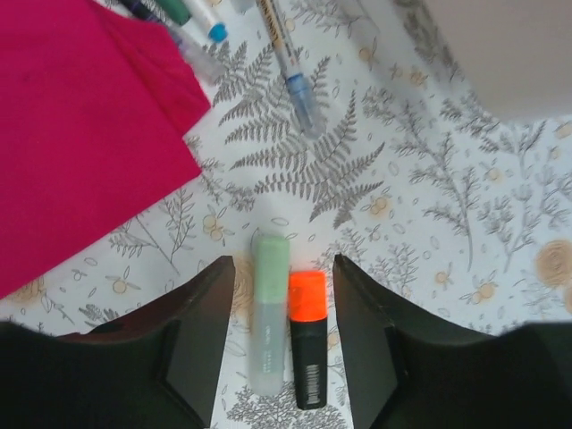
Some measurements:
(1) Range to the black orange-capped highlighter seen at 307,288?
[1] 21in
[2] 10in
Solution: 2
